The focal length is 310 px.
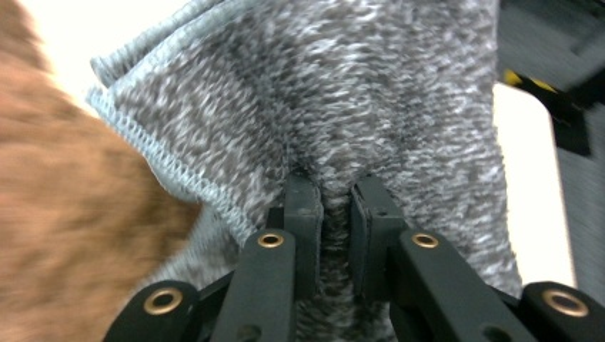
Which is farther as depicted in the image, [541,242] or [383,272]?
[541,242]

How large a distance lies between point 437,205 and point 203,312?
0.246 ft

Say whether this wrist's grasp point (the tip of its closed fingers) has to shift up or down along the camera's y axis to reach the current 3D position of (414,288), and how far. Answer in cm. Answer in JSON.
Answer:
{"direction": "down", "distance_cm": 1.7}

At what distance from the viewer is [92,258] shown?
20.2 centimetres

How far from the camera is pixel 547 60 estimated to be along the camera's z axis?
151.9cm

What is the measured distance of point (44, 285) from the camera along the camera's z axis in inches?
7.52

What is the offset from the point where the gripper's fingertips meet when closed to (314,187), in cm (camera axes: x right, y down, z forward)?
(-0.5, -0.2, -2.0)

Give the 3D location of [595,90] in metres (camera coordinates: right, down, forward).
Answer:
(1.072, -0.293, 1.126)

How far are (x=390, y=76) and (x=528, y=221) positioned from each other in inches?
10.66

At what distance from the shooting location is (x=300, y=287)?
0.260 ft

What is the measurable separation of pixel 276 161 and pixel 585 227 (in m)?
1.43

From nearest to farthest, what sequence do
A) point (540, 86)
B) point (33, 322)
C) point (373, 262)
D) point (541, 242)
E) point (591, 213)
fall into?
1. point (373, 262)
2. point (33, 322)
3. point (541, 242)
4. point (591, 213)
5. point (540, 86)

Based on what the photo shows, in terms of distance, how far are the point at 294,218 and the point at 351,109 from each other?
36 millimetres

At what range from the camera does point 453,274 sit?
6.0 centimetres

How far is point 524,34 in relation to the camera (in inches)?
62.41

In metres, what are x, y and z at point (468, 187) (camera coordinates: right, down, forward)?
(0.052, 0.005, 0.096)

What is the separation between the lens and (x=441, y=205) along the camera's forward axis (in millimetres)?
99

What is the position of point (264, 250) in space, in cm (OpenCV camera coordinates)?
(-0.8, 1.7, 6.8)

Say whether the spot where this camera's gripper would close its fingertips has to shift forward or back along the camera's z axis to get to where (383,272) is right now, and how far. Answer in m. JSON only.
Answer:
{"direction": "back", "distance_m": 0.033}

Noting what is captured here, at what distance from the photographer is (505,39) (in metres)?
1.54

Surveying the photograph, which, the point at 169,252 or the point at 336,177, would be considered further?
the point at 169,252

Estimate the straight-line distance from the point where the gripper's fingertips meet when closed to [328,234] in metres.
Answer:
0.02

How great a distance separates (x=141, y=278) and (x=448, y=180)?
0.20 m

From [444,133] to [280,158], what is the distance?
0.175ft

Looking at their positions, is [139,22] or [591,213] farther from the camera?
[591,213]

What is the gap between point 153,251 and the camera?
8.30 inches

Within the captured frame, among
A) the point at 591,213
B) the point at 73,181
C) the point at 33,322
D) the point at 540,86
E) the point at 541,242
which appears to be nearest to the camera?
the point at 33,322
